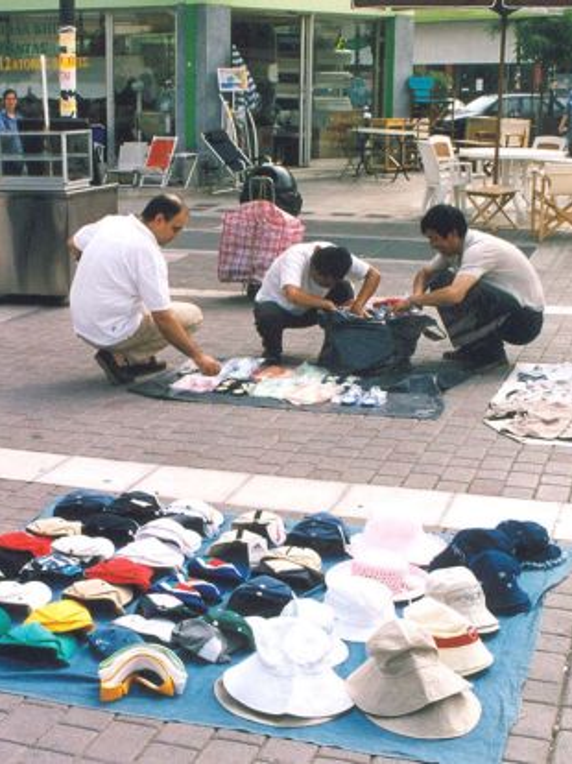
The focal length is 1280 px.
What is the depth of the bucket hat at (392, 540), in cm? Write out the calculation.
Endpoints: (354, 535), (443, 549)
Physical span ≈ 35.9 cm
Apparent span = √((443 - 354)² + (549 - 535)²) = 90 px
Depth = focal length · physical span / apparent span = 1280 · 35.9 / 90 = 510.6 cm
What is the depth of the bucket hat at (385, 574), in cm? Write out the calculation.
Endpoints: (328, 570), (426, 589)
Physical span ≈ 37.3 cm
Apparent span = √((426 - 328)² + (589 - 570)²) = 100 px
Depth = focal length · physical span / apparent span = 1280 · 37.3 / 100 = 477.4 cm
